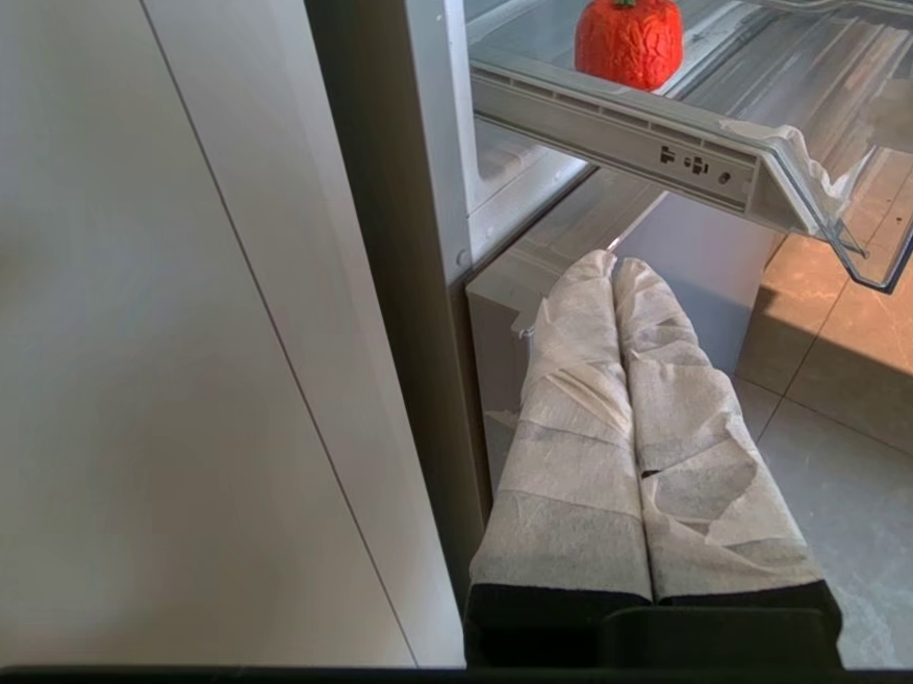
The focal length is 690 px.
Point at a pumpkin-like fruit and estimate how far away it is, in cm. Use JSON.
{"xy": [628, 31], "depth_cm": 45.8}
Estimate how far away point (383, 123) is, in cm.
36.3
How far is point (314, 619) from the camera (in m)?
0.505
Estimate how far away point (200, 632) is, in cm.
40.3
